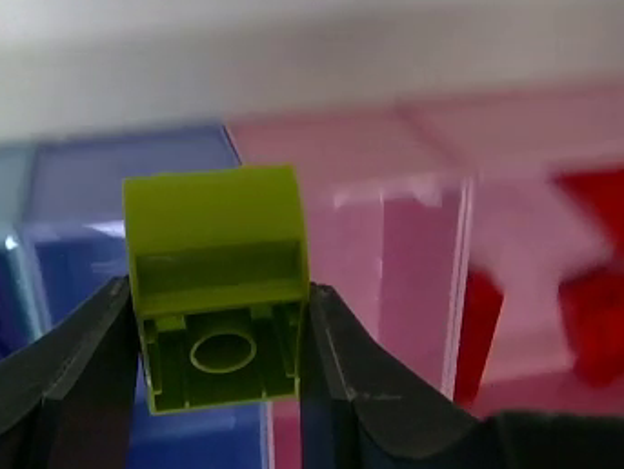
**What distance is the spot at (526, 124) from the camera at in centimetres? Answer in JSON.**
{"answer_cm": 27}

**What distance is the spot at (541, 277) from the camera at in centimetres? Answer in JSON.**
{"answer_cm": 37}

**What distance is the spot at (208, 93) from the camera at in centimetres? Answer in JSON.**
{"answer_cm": 28}

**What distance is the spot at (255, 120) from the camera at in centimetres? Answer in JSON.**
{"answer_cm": 29}

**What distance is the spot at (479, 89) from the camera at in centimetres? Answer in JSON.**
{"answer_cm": 31}

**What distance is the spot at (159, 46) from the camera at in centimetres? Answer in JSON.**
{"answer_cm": 27}

